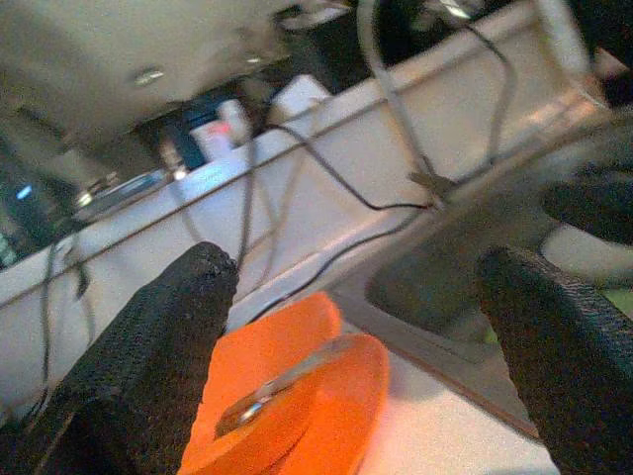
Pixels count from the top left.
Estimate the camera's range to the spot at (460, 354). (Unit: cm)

That's 27.3 centimetres.

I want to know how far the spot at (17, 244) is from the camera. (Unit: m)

0.549 metres from the camera.

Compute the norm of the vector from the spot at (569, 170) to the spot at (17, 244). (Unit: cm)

Somewhere around 82.7 centimetres.

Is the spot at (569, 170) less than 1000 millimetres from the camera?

Yes.

